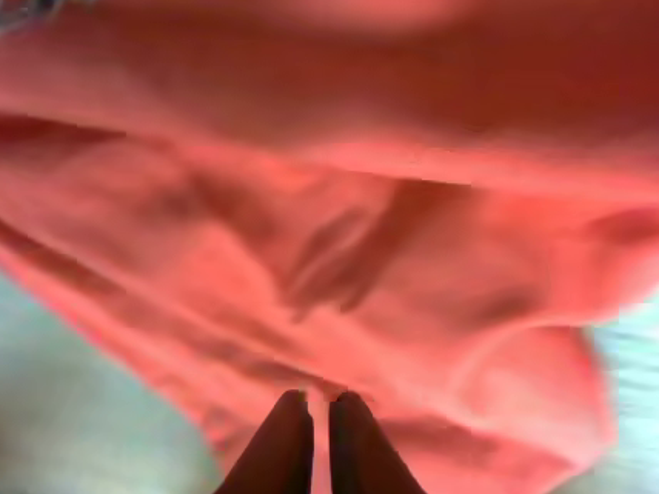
Q1. Estimate how far from the lens the surface at (x=79, y=245) is. Report lengths in inches. A rough figure will do. Don't use digits.
A1. eight inches

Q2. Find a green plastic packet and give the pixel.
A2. no green plastic packet in view

